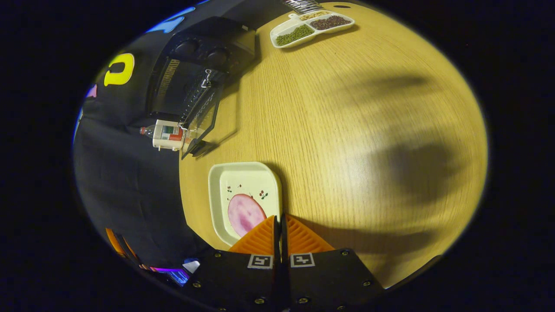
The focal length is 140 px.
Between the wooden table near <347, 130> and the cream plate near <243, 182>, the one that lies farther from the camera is the cream plate.
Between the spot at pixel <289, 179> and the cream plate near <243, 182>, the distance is 7.7 centimetres.
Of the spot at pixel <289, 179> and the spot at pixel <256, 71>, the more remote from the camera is the spot at pixel <256, 71>.
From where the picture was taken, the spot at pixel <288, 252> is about 7.7 centimetres away.
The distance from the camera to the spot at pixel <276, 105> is 16.6 centimetres.
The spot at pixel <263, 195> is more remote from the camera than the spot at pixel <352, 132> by 5.8 centimetres.
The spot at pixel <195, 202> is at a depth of 40.1 centimetres.
